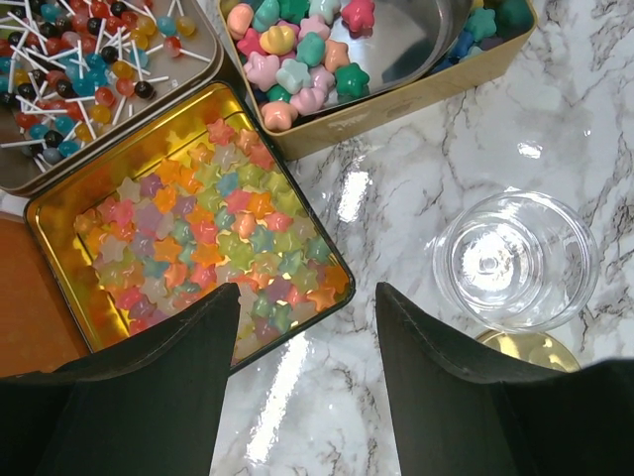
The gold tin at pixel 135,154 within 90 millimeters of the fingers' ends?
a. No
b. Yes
a
